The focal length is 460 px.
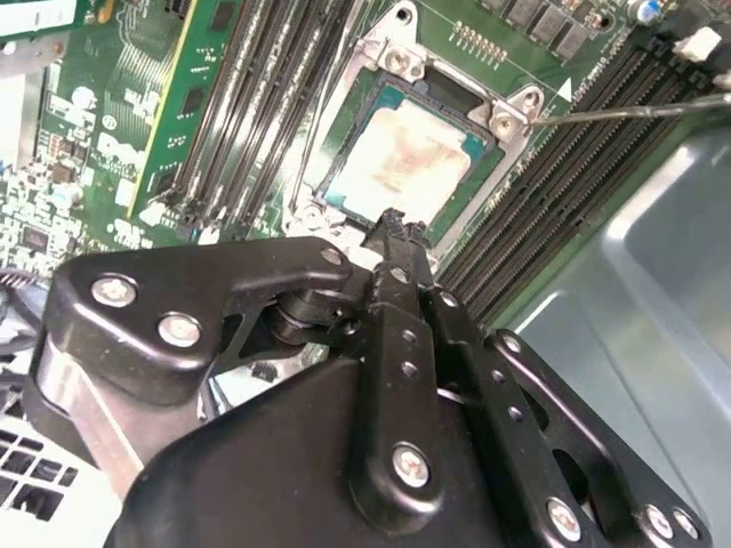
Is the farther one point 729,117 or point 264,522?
point 729,117

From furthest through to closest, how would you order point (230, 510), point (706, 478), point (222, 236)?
point (222, 236)
point (706, 478)
point (230, 510)

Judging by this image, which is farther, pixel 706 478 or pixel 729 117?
pixel 729 117

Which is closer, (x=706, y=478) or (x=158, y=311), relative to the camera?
(x=158, y=311)

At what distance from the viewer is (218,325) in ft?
0.246

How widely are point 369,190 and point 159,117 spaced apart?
8.0 cm

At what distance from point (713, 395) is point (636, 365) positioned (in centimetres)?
2.7

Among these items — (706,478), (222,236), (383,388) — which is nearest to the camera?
(383,388)

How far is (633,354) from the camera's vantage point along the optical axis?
0.160 metres

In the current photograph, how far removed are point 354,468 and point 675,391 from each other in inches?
5.00

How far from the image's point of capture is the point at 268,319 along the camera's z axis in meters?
0.108

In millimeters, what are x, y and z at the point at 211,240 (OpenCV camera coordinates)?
(-62, -13, 186)

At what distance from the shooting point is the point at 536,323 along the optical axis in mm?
215

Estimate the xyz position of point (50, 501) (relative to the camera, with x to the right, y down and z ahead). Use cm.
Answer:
(-15.0, 11.1, 21.6)

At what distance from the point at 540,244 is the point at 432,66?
0.092 m

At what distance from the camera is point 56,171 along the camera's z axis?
0.185 metres

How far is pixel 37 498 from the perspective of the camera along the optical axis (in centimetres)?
21.4

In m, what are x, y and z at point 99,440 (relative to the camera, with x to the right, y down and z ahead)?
(-0.037, 0.024, 0.064)

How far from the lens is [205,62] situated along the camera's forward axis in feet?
0.484

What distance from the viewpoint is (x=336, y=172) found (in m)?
0.182

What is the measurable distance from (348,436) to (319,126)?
134mm

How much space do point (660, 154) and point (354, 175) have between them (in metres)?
0.123

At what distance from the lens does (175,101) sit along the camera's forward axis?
0.475 ft
